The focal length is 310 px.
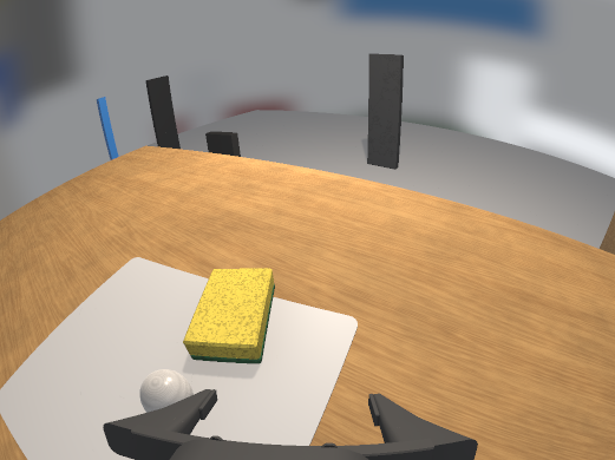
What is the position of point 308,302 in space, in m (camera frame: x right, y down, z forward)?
(0.001, 0.069, 0.285)

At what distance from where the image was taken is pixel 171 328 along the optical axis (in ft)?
0.851

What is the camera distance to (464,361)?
20.9 cm

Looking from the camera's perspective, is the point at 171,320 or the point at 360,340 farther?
the point at 171,320

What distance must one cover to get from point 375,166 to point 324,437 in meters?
2.602

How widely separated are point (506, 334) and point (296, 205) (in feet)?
1.094

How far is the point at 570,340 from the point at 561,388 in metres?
0.063

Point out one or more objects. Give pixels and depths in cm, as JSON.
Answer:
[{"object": "sponge", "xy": [231, 316], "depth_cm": 23.8}, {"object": "ball", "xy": [163, 389], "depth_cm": 16.4}]

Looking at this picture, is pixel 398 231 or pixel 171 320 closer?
pixel 171 320

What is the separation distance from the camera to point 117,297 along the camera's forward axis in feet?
0.978

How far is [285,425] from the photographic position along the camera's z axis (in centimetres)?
17.8

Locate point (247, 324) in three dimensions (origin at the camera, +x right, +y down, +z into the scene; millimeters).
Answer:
(-48, 74, 230)

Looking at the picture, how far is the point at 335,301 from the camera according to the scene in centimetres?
28.4

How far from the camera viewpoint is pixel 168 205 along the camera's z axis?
501 mm

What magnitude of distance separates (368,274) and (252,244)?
0.492 feet

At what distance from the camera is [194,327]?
0.752 ft

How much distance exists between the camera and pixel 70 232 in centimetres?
45.4
